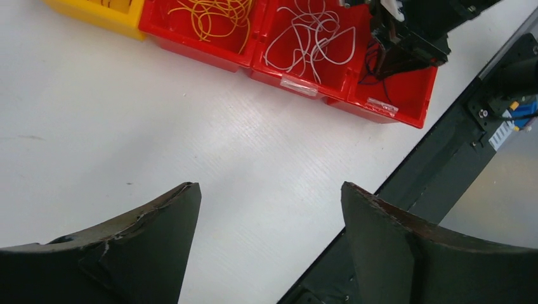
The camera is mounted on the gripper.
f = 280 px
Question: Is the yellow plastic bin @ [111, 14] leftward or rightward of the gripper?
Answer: Left.

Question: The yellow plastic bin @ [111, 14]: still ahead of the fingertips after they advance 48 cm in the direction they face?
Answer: No.

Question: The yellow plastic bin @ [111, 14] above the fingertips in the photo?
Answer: Yes.

